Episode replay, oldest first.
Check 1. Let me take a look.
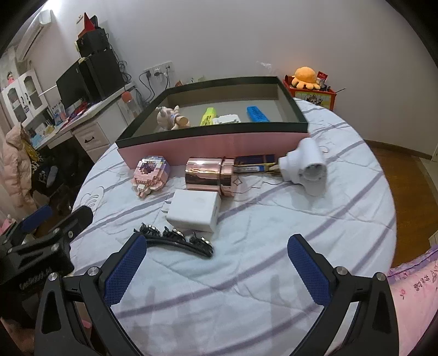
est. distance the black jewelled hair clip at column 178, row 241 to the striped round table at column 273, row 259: 9.3 cm
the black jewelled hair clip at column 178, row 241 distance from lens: 15.9 cm
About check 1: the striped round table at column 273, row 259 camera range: 13.7 cm
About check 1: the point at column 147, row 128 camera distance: 31.4 cm
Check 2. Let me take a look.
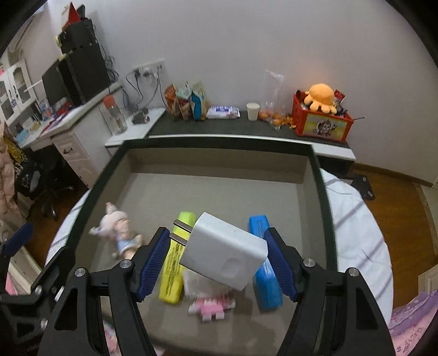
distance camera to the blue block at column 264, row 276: 14.1 cm
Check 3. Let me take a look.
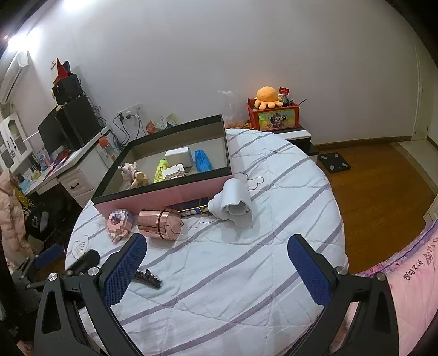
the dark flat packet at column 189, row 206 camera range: 26.0 cm
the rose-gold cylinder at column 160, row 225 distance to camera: 21.5 cm
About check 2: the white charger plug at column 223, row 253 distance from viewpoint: 9.4 cm
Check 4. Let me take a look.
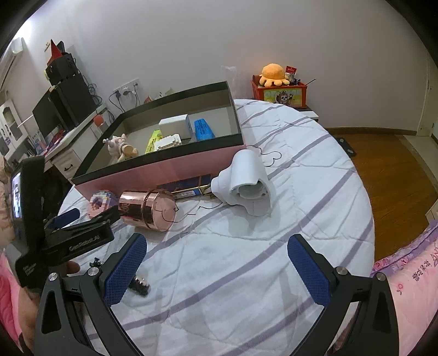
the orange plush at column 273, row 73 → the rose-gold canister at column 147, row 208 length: 102.5 cm
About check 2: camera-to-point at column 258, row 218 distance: 18.4 cm
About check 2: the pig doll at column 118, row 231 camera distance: 15.4 cm
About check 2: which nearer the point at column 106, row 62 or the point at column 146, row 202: the point at column 146, row 202
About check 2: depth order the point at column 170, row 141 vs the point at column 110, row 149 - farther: the point at column 110, row 149
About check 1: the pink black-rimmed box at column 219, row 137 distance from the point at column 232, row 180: 6.2 cm
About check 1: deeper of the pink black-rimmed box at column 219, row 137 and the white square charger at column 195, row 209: the pink black-rimmed box
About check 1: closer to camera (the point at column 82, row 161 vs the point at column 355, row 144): the point at column 355, row 144
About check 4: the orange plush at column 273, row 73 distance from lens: 78.7 cm
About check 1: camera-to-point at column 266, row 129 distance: 18.4 cm
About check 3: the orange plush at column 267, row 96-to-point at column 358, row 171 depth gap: 16.7 cm
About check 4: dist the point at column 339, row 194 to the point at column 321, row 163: 5.2 cm
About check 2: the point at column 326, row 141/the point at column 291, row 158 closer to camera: the point at column 291, row 158
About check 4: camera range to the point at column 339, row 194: 15.3 cm
